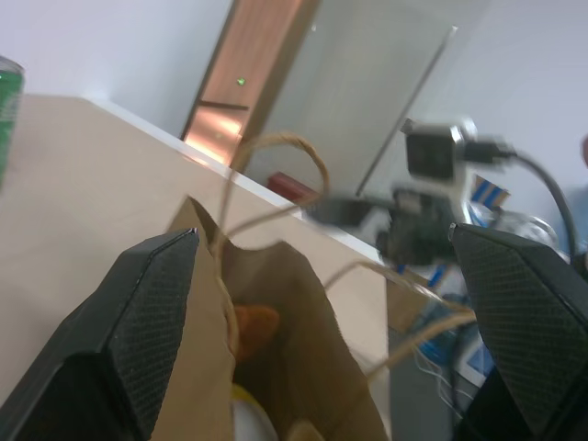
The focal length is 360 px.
* **depth to the white-and-yellow plush @ x=249, y=413:** 28 cm.
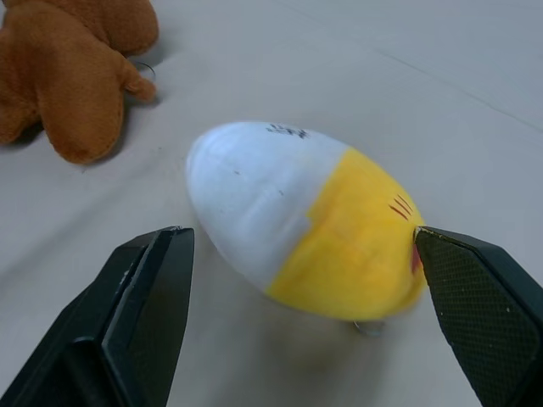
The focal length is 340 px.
* **depth to the egg-shaped plush toy @ x=297, y=216:** 10 cm.
